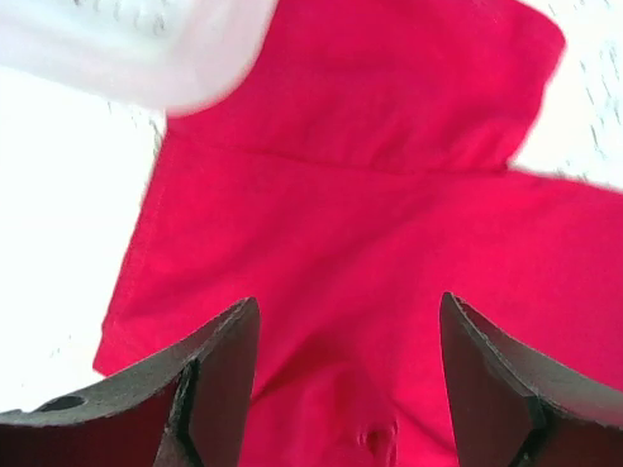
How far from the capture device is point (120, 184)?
0.885 ft

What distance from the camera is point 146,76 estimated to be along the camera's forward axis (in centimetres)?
26.6

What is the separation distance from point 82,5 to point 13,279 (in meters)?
0.14

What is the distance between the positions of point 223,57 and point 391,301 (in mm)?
168

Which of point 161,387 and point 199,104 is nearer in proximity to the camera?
point 161,387

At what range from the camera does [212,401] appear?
0.331 feet

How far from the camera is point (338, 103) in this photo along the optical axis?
281 mm

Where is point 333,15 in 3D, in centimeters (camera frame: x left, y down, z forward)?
(-1.3, -12.0, 27.7)

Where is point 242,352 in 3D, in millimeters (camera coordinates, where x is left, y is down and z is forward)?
(17, 30, 126)

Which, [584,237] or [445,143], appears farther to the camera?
[584,237]

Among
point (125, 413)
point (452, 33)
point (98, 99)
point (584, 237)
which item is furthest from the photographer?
point (584, 237)

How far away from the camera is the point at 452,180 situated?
0.30 metres

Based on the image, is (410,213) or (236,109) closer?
(236,109)

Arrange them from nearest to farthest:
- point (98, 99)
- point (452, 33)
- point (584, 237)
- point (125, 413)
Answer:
point (125, 413) < point (98, 99) < point (452, 33) < point (584, 237)

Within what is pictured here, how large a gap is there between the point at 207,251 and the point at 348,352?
10.3cm

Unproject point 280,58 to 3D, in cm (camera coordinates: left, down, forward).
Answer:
(1.6, -9.5, 27.5)

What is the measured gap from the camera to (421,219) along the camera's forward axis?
0.976 feet

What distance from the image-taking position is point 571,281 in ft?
1.06

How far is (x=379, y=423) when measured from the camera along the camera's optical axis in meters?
0.30

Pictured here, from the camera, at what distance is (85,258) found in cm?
27.0

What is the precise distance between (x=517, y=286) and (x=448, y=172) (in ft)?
0.29

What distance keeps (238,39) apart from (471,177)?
15.6cm

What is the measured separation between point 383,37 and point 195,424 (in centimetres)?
24.8
